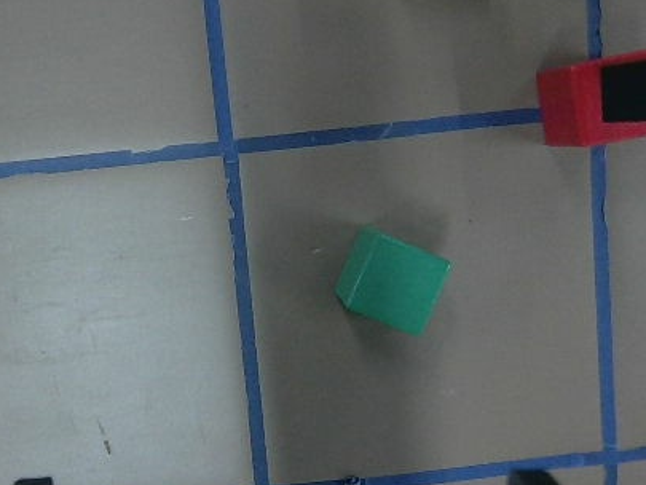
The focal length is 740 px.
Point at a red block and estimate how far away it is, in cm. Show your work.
Location: (570, 90)
Opposite edges: (592, 61), (607, 143)
Apparent size = sqrt((607 - 592)^2 + (143 - 61)^2) = 83 px
Actual size: about 4.8 cm
Depth = focal length * actual size / apparent size = 740 * 4.8 / 83 = 42.8 cm
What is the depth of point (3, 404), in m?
0.50
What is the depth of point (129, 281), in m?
0.49
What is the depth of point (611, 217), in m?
0.49
